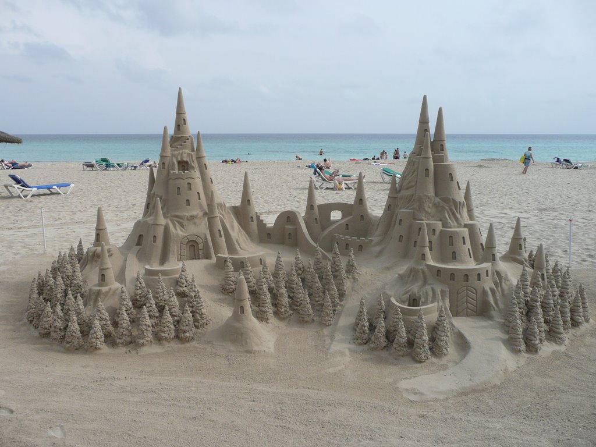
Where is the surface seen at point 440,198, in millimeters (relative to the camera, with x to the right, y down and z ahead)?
(3205, -570, 11094)

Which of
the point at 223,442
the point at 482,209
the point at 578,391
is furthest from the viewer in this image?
the point at 482,209

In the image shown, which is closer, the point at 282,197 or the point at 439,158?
the point at 439,158

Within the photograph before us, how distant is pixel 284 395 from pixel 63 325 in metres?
4.60

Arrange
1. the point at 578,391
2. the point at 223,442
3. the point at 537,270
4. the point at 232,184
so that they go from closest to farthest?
1. the point at 223,442
2. the point at 578,391
3. the point at 537,270
4. the point at 232,184

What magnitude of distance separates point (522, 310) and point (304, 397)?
15.9ft

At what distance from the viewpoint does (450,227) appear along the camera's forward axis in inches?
427

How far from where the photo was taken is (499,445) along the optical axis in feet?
21.4

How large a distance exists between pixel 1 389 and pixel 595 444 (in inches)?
336

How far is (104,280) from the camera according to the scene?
9.81 metres

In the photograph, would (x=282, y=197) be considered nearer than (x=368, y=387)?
No

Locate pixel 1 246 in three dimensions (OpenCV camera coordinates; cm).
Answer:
(-963, 75, 1600)

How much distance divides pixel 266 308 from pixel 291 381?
2.07 meters

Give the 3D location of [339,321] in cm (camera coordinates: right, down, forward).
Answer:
(84, 198, 993)

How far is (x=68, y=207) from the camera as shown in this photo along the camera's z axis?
22.8 meters

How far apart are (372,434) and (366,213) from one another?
22.4 ft

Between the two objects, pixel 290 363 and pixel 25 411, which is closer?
pixel 25 411

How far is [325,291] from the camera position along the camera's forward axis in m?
10.6

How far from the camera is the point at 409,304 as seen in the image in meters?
9.84

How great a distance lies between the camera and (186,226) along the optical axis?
36.2 ft

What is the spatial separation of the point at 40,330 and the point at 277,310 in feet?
15.1

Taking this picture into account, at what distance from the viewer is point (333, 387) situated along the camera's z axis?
7910 millimetres

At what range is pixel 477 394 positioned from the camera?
7719 mm
